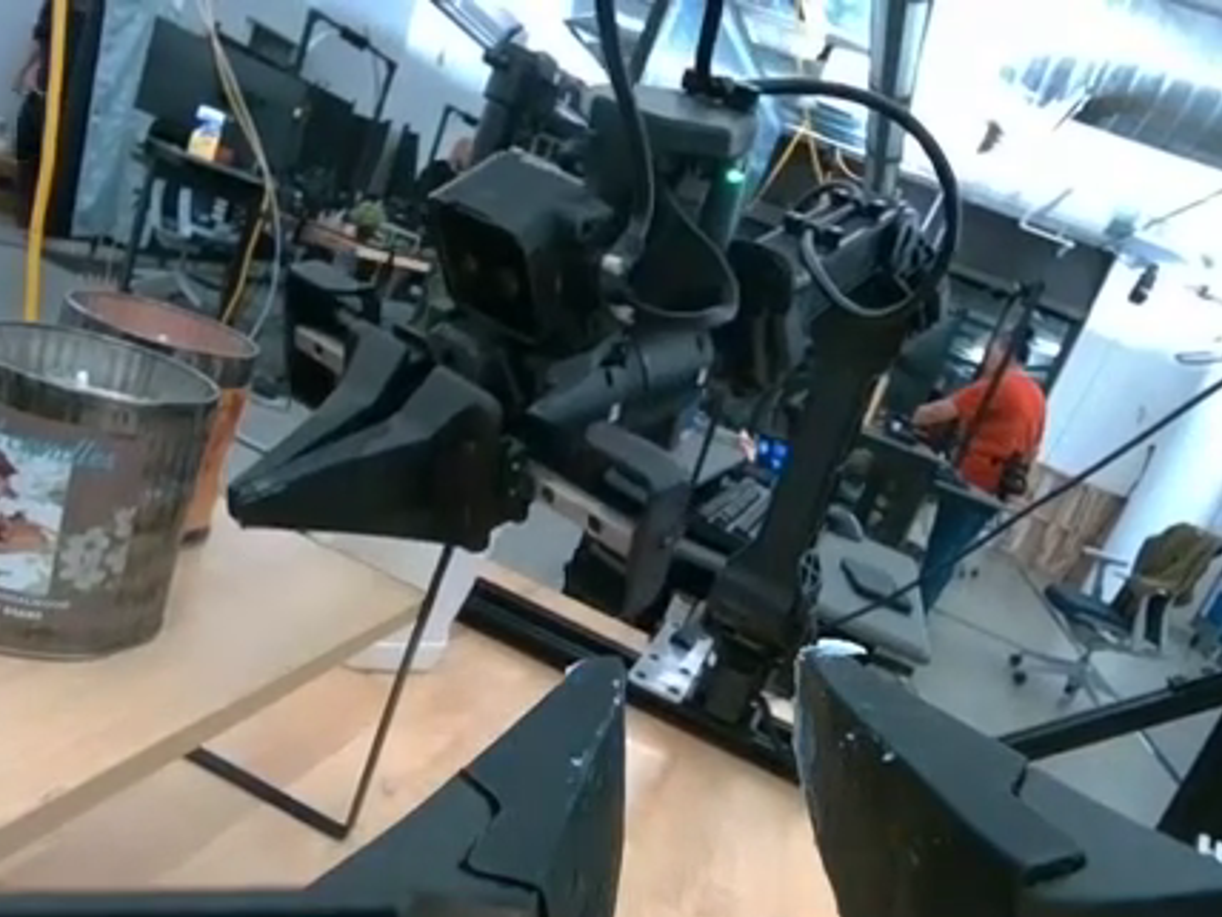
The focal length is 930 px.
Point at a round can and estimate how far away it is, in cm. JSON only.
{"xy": [75, 424], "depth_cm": 28.3}
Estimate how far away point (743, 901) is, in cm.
57.2
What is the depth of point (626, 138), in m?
0.317
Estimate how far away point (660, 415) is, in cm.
38.7
